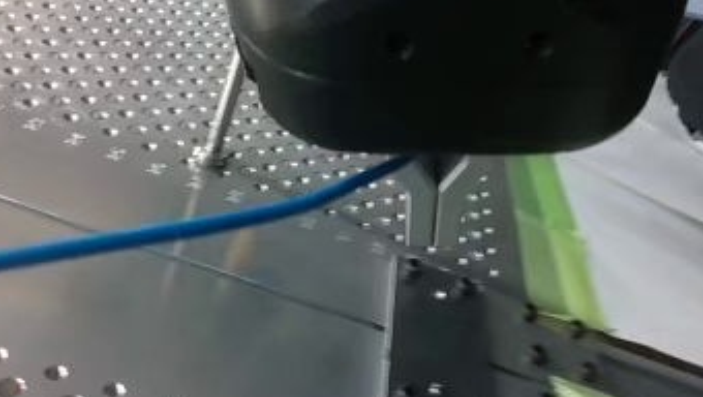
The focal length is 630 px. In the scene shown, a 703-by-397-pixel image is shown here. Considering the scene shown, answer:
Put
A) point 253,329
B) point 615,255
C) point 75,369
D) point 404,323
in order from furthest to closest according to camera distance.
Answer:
point 615,255
point 404,323
point 253,329
point 75,369

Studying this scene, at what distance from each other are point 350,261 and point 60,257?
13.0cm

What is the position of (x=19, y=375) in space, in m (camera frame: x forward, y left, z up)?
(0.215, 0.110, -0.059)

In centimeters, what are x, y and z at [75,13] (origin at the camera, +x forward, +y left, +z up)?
(40.3, 17.1, 11.5)

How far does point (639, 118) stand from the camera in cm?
74.4

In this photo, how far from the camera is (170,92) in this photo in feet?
1.232

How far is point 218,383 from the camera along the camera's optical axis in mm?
240

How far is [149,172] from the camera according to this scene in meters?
0.315

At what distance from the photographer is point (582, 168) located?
1.706 feet

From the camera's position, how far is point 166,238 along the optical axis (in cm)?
27.6

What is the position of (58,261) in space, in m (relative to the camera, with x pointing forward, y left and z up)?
(0.256, 0.115, -0.025)

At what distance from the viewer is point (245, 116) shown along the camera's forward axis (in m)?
0.385

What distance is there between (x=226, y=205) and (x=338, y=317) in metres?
0.082

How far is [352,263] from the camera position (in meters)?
0.318

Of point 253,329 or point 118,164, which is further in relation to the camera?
point 118,164

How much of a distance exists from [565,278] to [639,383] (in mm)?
72

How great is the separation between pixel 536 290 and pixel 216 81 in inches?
9.32

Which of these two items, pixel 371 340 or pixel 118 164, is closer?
pixel 371 340

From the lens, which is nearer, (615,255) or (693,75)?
(615,255)

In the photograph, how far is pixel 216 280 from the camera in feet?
0.912

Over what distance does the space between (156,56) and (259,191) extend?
0.130m

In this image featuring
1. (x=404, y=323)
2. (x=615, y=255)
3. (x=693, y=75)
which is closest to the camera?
(x=404, y=323)

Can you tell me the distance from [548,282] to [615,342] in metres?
0.050
